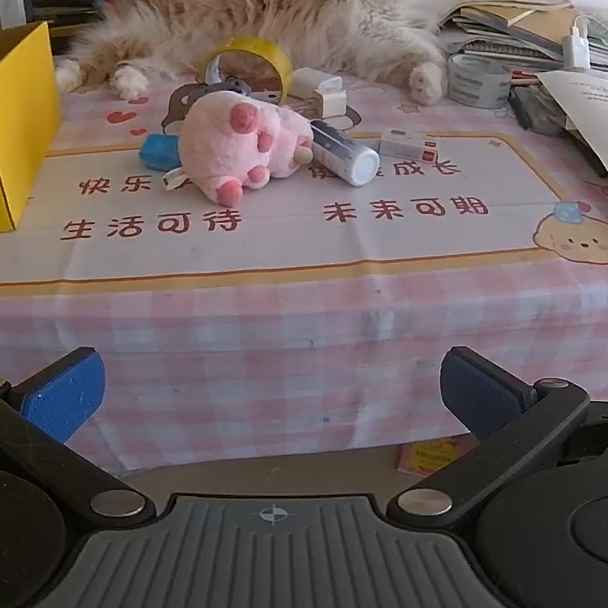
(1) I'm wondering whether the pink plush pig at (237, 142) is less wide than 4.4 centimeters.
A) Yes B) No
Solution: B)
